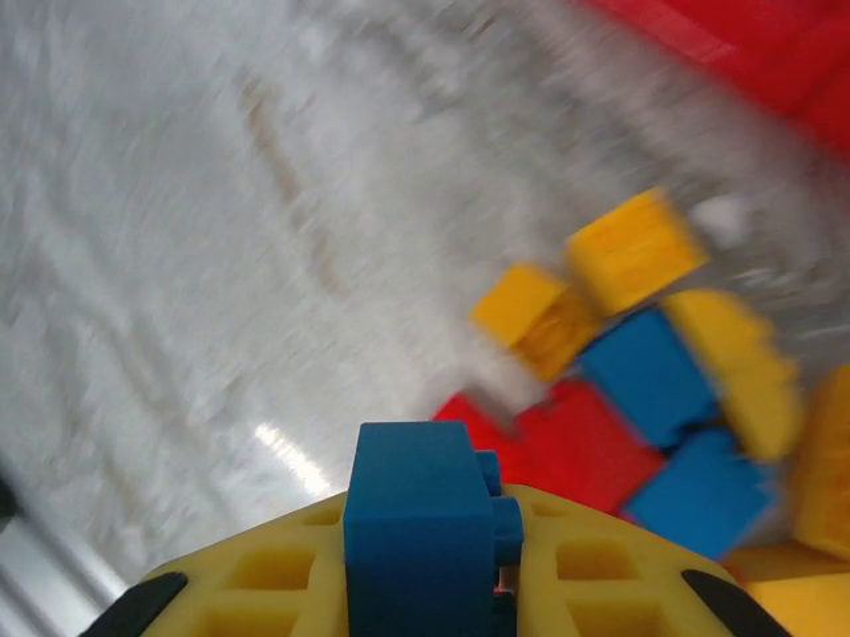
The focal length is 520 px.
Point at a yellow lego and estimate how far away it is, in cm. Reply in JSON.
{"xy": [639, 248], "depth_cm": 17.7}
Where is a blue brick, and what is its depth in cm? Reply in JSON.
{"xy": [709, 494], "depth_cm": 17.2}
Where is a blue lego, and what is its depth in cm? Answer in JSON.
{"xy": [426, 524], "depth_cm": 6.3}
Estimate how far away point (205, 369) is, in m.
0.240
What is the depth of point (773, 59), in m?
0.175
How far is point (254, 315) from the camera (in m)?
0.238
